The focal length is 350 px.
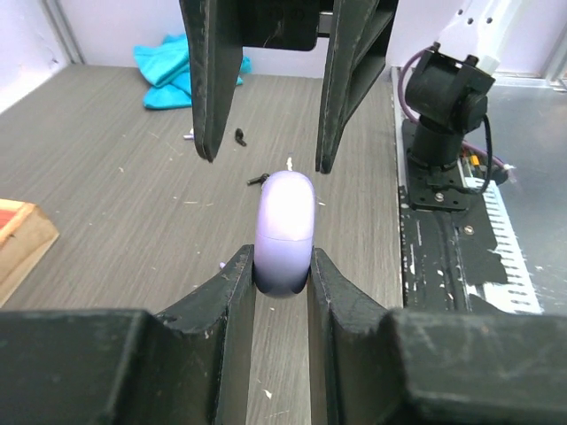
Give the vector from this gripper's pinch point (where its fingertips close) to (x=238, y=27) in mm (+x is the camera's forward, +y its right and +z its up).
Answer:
(8, -18, 102)

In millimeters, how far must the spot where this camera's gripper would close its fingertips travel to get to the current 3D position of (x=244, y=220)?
283

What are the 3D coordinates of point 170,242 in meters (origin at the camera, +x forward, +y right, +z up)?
(0.408, -0.133, -0.033)

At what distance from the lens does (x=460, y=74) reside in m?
0.37

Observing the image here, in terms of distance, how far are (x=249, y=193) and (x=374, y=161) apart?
188 millimetres

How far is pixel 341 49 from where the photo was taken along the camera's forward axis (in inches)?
4.65

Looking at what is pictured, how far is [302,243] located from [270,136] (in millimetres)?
459

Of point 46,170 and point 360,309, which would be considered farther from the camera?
point 46,170

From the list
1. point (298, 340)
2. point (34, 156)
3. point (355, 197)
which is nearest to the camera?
point (298, 340)

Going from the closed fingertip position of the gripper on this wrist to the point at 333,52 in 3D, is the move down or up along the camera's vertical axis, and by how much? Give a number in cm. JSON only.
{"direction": "up", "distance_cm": 7.2}

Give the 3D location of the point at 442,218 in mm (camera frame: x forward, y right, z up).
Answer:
(422, 194, -5)

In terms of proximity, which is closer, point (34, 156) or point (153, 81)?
point (34, 156)

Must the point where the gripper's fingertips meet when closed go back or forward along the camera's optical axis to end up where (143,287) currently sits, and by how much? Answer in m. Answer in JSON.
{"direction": "forward", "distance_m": 0.217}

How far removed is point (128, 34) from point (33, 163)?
396mm

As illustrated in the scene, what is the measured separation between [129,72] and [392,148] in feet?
1.87

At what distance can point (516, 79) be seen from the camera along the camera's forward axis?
0.65 m

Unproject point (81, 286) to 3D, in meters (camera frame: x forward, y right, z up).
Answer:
(0.369, -0.217, -0.077)

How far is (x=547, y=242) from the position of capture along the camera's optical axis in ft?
1.28

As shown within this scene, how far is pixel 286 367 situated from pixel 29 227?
313 mm

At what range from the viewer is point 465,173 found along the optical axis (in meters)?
0.48

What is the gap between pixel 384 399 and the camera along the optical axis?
46 mm

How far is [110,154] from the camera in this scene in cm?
53.1

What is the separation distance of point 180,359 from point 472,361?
0.04m

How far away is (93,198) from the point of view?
0.46 m

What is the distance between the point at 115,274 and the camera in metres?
0.38

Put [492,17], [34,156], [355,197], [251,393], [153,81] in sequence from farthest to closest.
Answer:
1. [153,81]
2. [34,156]
3. [355,197]
4. [492,17]
5. [251,393]

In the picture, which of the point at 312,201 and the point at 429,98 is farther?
the point at 429,98
